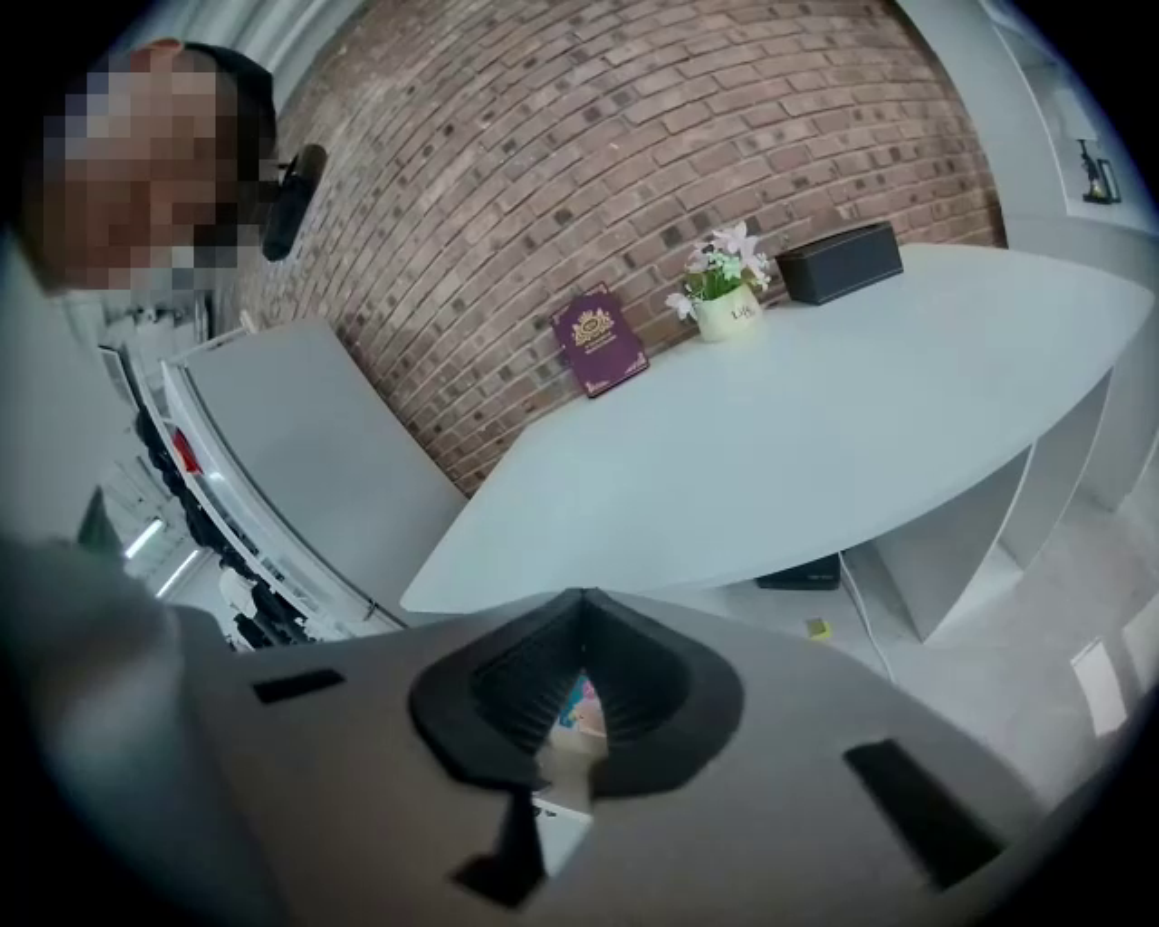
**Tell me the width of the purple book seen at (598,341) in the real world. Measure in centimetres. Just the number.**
15.6

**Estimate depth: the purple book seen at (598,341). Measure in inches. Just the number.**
22.6

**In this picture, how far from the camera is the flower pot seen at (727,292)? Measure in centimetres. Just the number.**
41.1

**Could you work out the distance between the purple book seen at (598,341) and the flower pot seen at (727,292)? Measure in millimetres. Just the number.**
278

